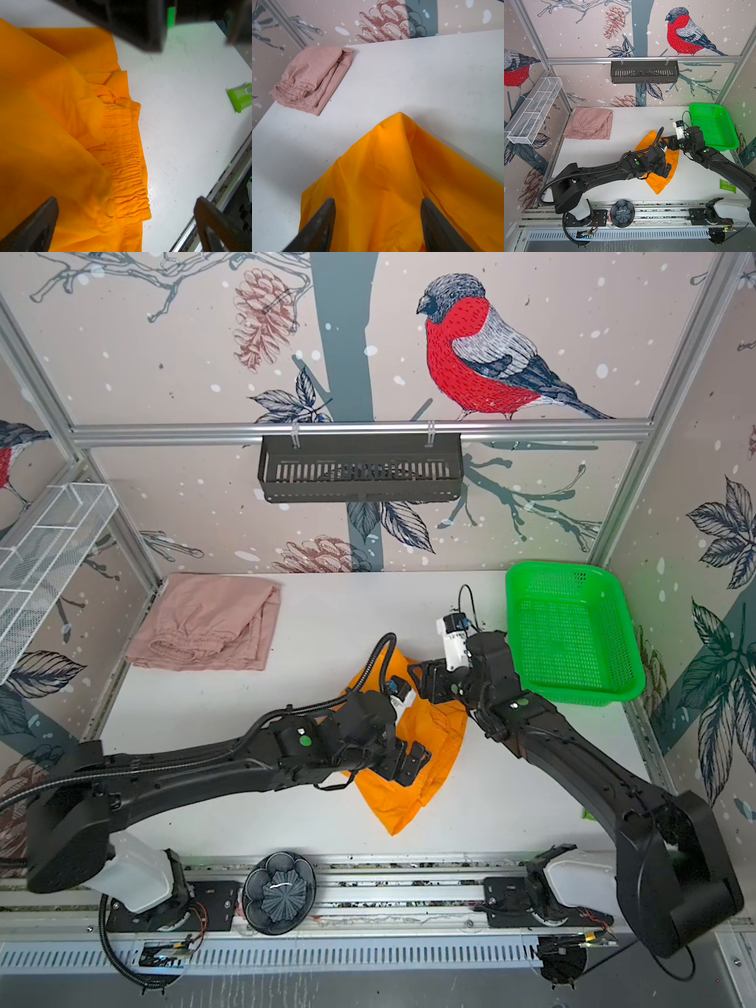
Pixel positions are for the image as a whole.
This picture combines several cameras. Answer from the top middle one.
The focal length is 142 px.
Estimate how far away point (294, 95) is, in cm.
49.6
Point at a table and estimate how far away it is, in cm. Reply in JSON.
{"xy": [439, 76], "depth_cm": 33.9}
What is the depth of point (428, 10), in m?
0.389
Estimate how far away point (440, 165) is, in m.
0.237
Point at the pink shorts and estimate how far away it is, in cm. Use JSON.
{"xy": [312, 76], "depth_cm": 48.2}
